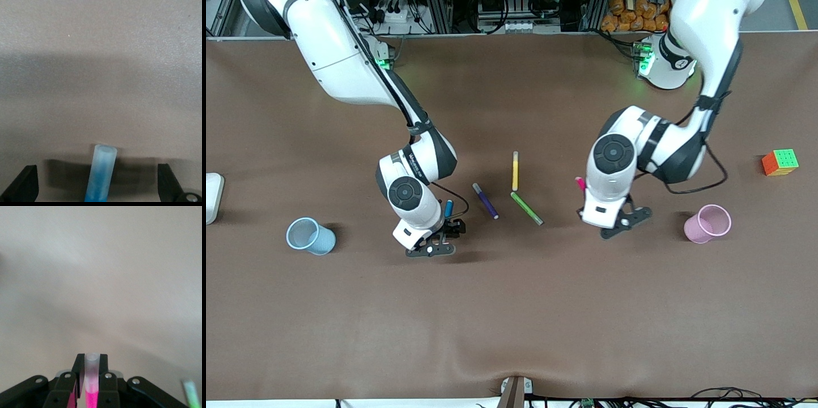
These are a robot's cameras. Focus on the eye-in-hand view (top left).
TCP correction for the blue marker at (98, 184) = 0.1 cm right, 0.3 cm down
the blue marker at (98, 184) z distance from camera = 14.9 cm
